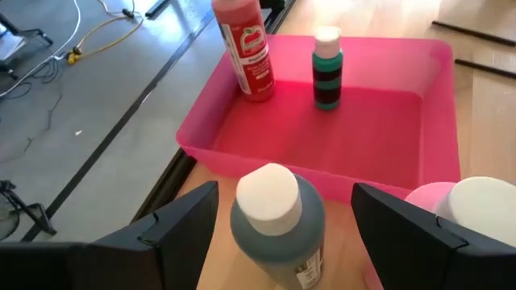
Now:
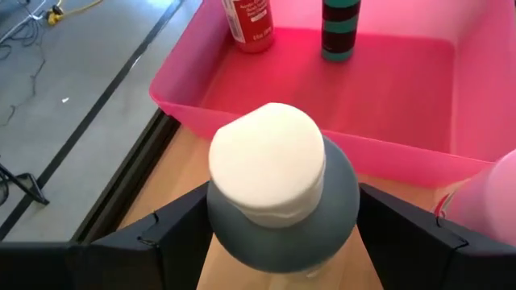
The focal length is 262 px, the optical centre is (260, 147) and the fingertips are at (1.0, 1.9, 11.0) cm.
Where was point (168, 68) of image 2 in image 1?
[190, 119]
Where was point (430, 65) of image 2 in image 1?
[402, 113]
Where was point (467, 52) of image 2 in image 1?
[429, 102]
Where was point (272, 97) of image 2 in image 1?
[274, 141]
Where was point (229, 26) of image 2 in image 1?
[238, 81]
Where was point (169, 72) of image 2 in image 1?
[190, 122]
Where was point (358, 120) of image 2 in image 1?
[344, 160]
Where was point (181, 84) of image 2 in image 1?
[199, 131]
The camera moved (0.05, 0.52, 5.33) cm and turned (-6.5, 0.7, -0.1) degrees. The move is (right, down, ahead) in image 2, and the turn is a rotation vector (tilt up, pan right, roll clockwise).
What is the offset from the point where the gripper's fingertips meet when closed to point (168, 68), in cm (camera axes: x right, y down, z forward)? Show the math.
In image 1: (190, 119)
Lens distortion: small
With the camera's turn undone = (190, 119) rotated by (6.5, -0.7, 0.1) degrees = (185, 88)
Parallax in y = 88 - 68 = 20 px
Pixels from centre = 88 - 147 = -59 px
Depth = (focal length × move down - pixels from centre × move ahead) / parallax = (262 × 0.52 - (-59) × 5.33) / 20 = (136.24 - (-314.47)) / 20 = 450.71 / 20 = 22.5 cm
Right of the camera = (x - centre x) × depth / focal length = (168 - 260) × 22.5 / 262 = -7.9 cm
Down from the camera = (y - centre y) × depth / focal length = (68 - 147) × 22.5 / 262 = -6.8 cm
Offset = (right, down, depth) - fingertips = (-7.9, -6.8, 22.5) - (1.0, 1.9, 11.0) = (-8.9, -8.7, 11.5) cm
Between the fingers? no
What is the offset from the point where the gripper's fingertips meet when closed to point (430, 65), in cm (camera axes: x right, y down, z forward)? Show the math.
In image 1: (402, 113)
Lens distortion: small
With the camera's turn undone = (402, 113) rotated by (6.5, -0.7, 0.1) degrees = (401, 83)
Parallax in x = 401 - 430 = -29 px
Pixels from centre = 401 - 260 = 141 px
Depth = (focal length × move right - pixels from centre × move ahead) / parallax = (262 × 0.05 - 141 × 5.33) / (-29) = (13.1 - 751.53) / (-29) = -738.43 / (-29) = 25.5 cm
Right of the camera ≈ 16.8 cm
Down from the camera ≈ -8.1 cm
Offset = (right, down, depth) - fingertips = (16.8, -8.1, 25.5) - (1.0, 1.9, 11.0) = (15.8, -10.0, 14.5) cm
Between the fingers? no
